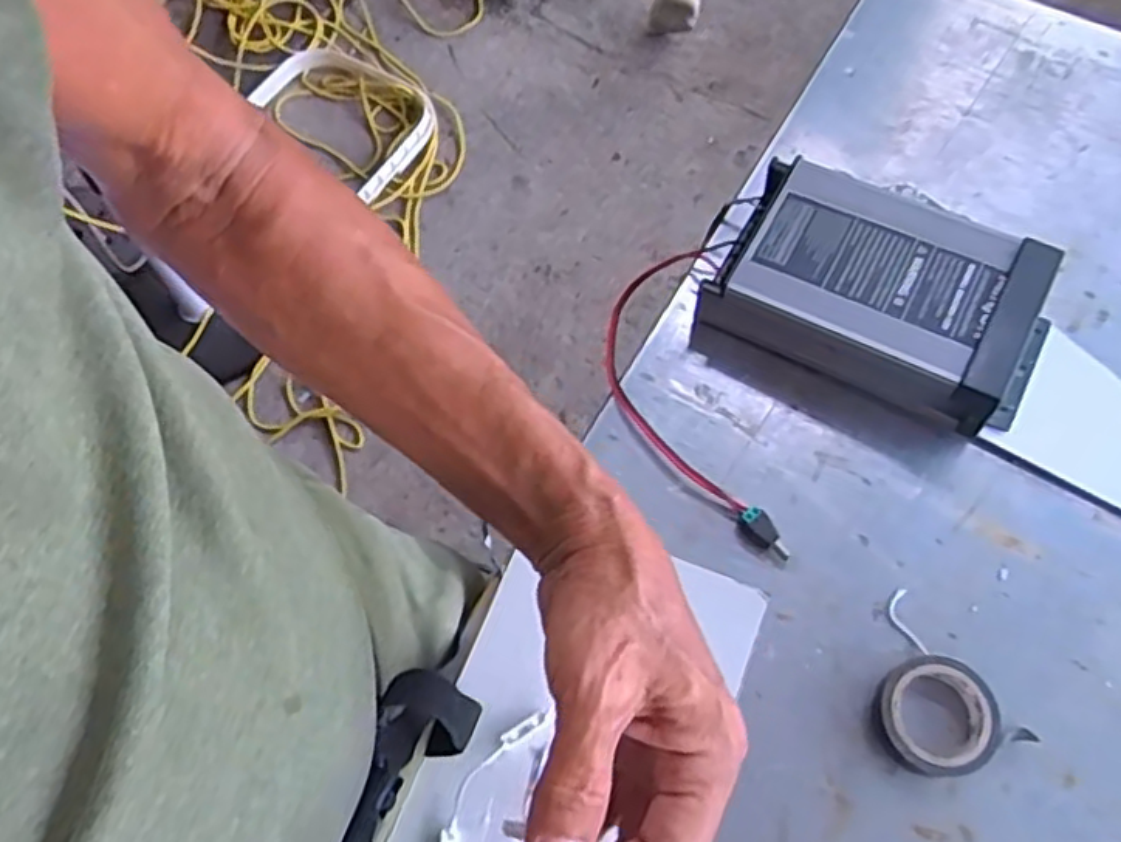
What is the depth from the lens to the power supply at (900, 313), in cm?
52.2
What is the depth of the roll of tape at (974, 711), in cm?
44.0
